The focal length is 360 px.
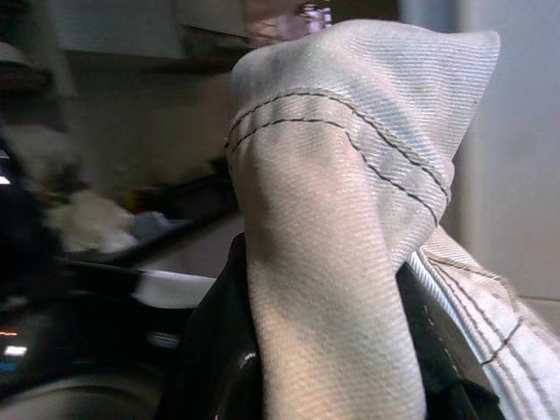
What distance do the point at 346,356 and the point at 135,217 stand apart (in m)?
0.979

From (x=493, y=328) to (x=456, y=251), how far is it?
33mm

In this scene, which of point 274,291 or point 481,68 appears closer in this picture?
point 274,291

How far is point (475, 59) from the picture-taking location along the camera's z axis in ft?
0.274

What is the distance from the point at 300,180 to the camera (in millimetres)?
63

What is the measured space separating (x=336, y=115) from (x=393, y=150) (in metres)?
0.014

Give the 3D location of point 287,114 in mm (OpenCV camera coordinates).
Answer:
(1, -19, 70)

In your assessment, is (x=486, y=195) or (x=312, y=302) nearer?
(x=312, y=302)

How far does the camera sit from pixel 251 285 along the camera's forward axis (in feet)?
0.208

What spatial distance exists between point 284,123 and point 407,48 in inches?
1.41

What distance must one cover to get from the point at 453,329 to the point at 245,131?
0.184 ft

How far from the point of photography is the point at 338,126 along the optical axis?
67 millimetres

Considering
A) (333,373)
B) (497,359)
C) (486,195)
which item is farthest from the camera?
(486,195)

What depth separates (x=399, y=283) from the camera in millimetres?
71

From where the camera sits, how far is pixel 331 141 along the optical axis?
65mm

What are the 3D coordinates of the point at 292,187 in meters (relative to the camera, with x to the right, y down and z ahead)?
(0.002, -0.004, 0.063)

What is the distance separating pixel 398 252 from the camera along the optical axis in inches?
2.78

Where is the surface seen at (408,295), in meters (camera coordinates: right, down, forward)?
(0.024, 0.016, 0.068)

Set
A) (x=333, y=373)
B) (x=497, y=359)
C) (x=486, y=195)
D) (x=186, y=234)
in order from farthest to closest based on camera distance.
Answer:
(x=186, y=234) > (x=486, y=195) > (x=497, y=359) > (x=333, y=373)

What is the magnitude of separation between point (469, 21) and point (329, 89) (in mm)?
271

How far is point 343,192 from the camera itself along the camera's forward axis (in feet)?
0.202

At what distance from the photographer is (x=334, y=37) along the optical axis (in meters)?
0.081

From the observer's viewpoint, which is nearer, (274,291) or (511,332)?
(274,291)
